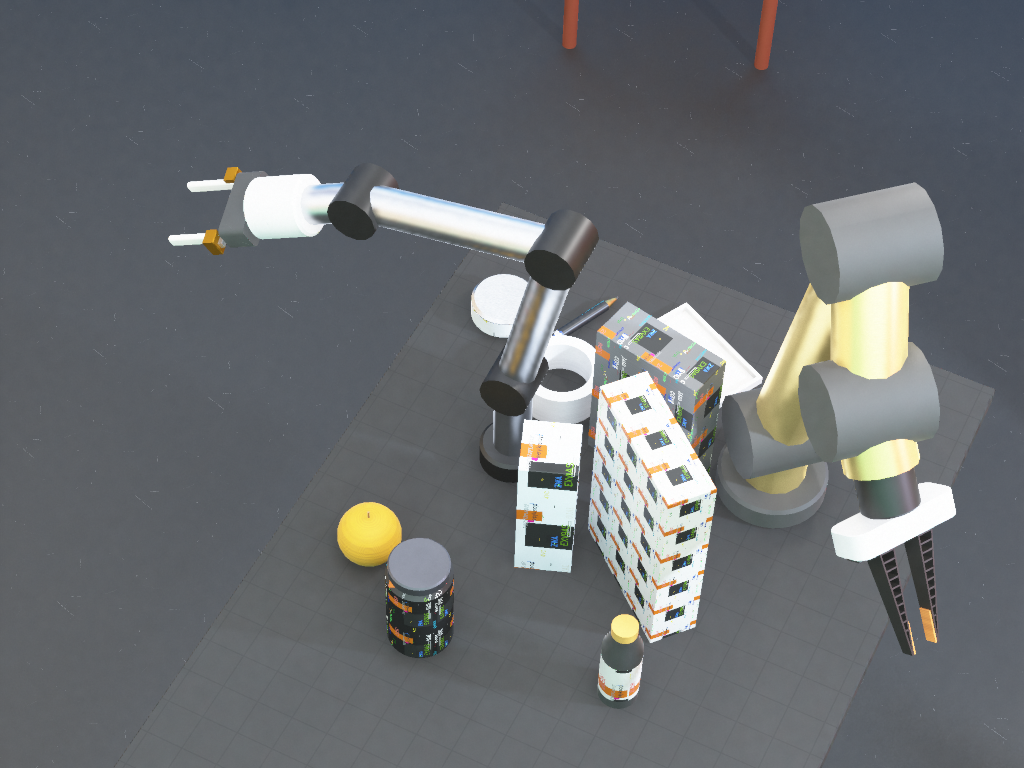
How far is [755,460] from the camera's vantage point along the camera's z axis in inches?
102.67

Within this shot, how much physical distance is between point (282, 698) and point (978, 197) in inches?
84.71

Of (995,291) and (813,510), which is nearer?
(813,510)

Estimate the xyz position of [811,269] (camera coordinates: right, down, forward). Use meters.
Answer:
(0.301, -0.115, 2.275)

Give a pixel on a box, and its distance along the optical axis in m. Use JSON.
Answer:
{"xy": [650, 506], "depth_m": 2.448}

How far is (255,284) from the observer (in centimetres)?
406.3

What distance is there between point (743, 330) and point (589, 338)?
0.652 ft

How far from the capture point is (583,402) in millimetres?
2775

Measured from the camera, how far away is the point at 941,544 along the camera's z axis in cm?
374.4

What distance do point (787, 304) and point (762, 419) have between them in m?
1.49

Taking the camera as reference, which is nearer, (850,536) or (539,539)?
(850,536)

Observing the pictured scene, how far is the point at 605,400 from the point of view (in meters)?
2.48

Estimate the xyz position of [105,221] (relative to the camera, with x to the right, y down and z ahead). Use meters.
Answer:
(-0.746, -0.298, 4.150)

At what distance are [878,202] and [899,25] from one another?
2.40 metres

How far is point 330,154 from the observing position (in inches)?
168.08

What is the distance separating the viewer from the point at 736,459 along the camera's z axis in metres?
2.67

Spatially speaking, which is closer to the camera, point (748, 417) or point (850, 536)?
point (850, 536)

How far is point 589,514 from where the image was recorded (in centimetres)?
267.8

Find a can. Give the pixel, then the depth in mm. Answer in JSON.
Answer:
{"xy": [497, 303], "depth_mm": 2874}
